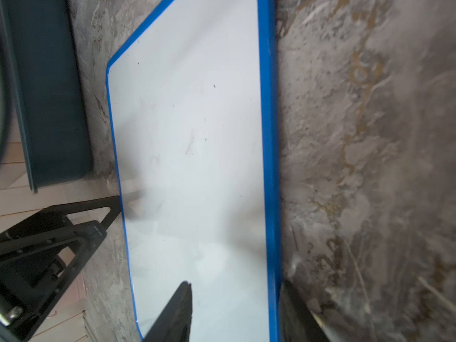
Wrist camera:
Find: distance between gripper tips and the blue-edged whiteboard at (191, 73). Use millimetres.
From the end effector fingertips to the blue-edged whiteboard at (191, 73) it is 112 mm.
